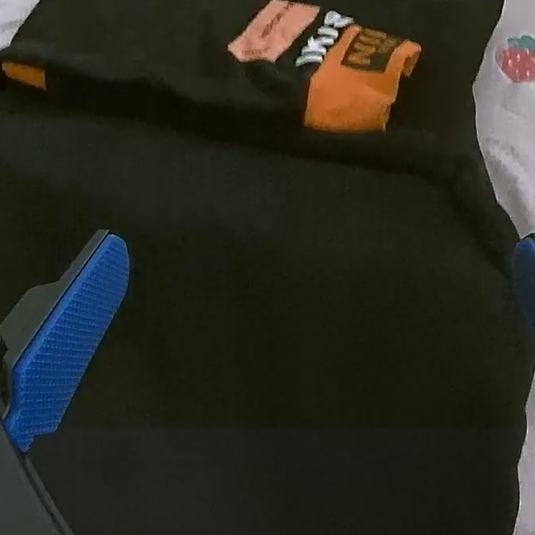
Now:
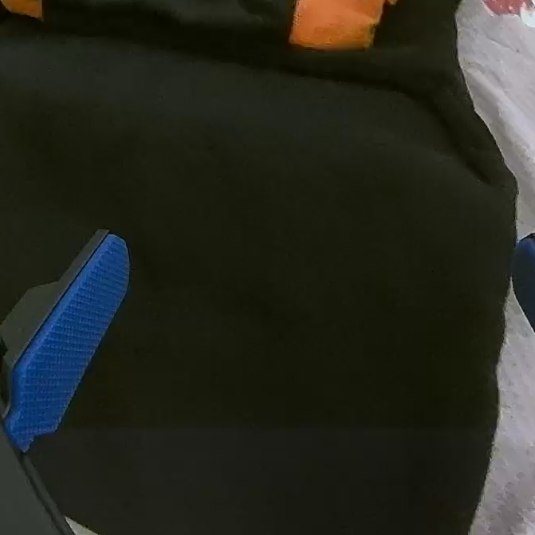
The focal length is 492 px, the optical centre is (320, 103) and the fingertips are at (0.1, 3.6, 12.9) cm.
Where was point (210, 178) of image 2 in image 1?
[228, 281]
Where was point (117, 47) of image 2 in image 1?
[125, 127]
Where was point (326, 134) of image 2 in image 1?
[345, 233]
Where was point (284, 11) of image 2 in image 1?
[296, 89]
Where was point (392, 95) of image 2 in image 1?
[410, 180]
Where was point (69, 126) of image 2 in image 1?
[80, 218]
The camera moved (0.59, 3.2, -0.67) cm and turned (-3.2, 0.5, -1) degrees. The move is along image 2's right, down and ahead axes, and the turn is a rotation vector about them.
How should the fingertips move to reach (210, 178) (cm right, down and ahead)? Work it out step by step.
Same point in image 1: (228, 281)
Lens distortion: too large to triangulate
Estimated depth ~ 20.5 cm
Right of the camera = (x - centre x) * depth / focal length = (210 - 320) * 20.5 / 492 = -4.6 cm
Down from the camera = (y - centre y) * depth / focal length = (178 - 103) * 20.5 / 492 = 3.1 cm
From the fingertips = (right, down, depth) - fingertips = (-4.6, 3.1, 20.5) - (0.1, 3.6, 12.9) = (-4.7, -0.5, 7.6) cm
Is that point where the fingertips would close? no
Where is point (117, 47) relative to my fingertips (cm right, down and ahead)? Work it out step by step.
Same point in image 1: (125, 127)
Lens distortion: too large to triangulate
Estimated depth ~ 28.8 cm
Right of the camera ~ -12.7 cm
Down from the camera ~ -3.5 cm
From the fingertips = (right, down, depth) - fingertips = (-12.7, -3.5, 28.8) - (0.1, 3.6, 12.9) = (-12.8, -7.1, 15.9) cm
Is that point where the fingertips would close? no
